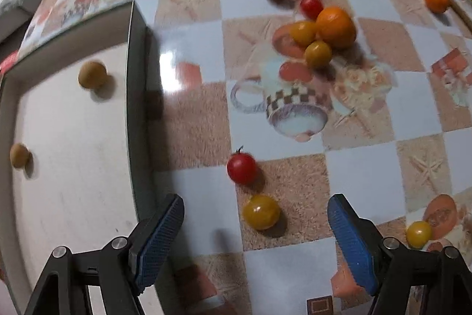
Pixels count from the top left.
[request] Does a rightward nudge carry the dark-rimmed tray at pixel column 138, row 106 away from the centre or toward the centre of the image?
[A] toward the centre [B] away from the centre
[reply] A
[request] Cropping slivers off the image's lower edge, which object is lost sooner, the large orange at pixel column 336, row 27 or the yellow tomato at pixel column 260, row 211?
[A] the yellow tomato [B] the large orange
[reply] A
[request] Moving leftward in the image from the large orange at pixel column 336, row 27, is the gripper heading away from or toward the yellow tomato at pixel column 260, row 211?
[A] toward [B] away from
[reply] A
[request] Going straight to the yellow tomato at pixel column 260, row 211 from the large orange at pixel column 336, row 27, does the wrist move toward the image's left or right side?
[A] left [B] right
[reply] A
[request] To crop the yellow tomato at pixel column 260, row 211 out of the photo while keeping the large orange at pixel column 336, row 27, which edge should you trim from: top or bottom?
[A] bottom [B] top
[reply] A
